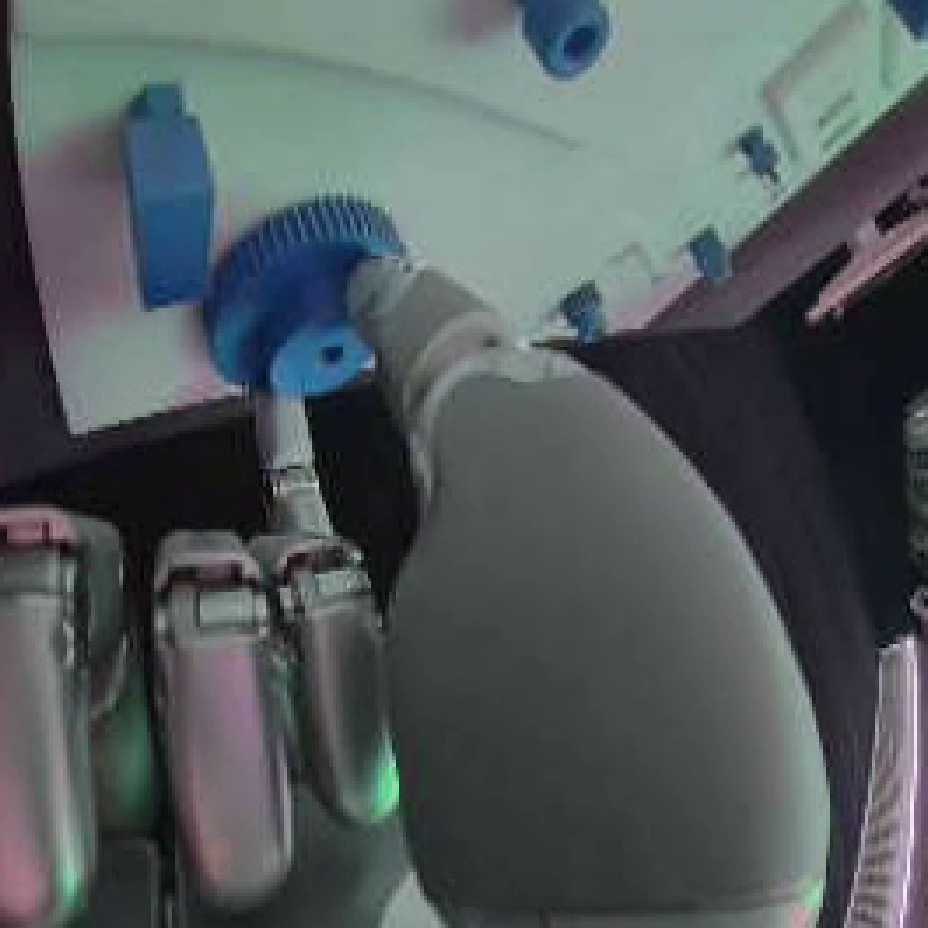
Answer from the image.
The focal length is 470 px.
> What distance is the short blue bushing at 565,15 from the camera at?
Looks like 57 millimetres.
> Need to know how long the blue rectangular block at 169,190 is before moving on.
I'd say 31 millimetres.
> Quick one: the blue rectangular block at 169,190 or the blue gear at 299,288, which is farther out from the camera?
The blue gear, by depth.
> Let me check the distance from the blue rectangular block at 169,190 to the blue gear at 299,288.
Approximately 56 millimetres.
